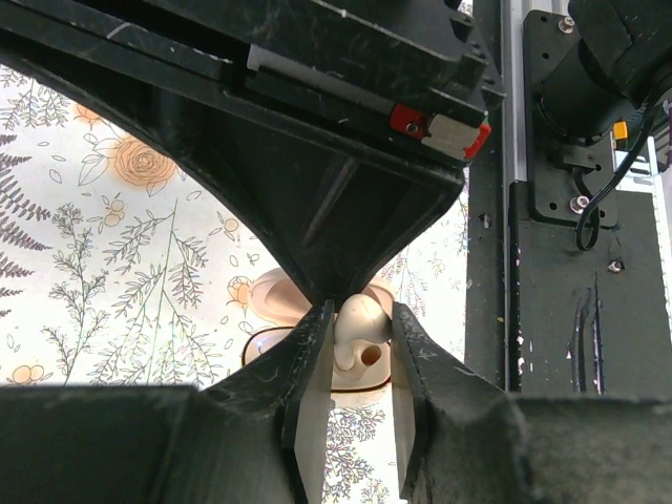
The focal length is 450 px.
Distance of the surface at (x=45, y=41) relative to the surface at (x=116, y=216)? 25 centimeters.
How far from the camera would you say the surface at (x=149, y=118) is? 10 centimeters.
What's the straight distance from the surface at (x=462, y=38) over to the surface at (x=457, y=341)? 24 centimeters.
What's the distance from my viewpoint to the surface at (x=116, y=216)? 31 centimeters.
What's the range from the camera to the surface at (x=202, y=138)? 11 centimeters.
